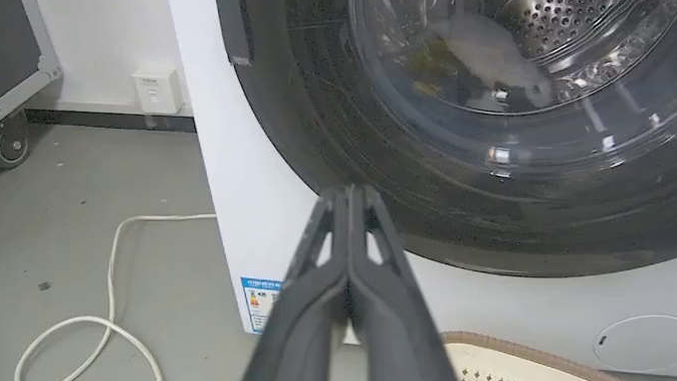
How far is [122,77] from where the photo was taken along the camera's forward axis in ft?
3.817

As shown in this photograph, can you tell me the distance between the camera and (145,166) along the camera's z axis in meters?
1.108

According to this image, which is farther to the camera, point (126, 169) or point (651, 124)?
point (126, 169)

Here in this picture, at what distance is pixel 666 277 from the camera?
1.640 ft

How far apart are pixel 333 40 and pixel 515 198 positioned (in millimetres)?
209

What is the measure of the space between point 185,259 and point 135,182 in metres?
0.296

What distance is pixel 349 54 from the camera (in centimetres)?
41.3

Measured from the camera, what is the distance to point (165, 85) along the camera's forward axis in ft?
3.693

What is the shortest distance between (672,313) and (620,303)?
60 millimetres

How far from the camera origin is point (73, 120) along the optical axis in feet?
4.155

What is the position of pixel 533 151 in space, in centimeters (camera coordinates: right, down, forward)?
(17.9, -3.6, 44.5)

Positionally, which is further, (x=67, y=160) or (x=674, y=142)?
(x=67, y=160)

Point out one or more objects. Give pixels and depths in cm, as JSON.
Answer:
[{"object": "door", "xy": [298, 122], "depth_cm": 42.5}, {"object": "steel drum", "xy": [572, 0], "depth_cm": 38.7}]

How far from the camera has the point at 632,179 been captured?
398 millimetres

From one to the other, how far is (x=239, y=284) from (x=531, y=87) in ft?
1.351

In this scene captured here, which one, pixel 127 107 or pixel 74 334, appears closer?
pixel 74 334

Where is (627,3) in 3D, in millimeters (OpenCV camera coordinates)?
(233, -151, 379)

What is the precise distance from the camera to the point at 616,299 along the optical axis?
0.530 metres
